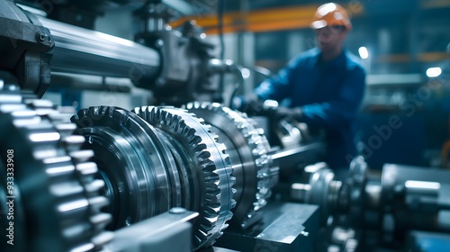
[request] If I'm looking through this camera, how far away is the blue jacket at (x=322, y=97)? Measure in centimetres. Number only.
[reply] 290.6
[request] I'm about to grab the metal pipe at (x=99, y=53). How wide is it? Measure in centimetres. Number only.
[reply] 12.4
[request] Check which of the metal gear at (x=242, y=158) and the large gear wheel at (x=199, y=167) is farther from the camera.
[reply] metal gear
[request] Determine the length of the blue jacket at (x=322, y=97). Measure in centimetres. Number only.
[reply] 58.6
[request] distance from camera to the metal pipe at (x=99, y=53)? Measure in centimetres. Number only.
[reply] 162.7
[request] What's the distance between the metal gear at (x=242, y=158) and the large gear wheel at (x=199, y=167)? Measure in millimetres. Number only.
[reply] 226
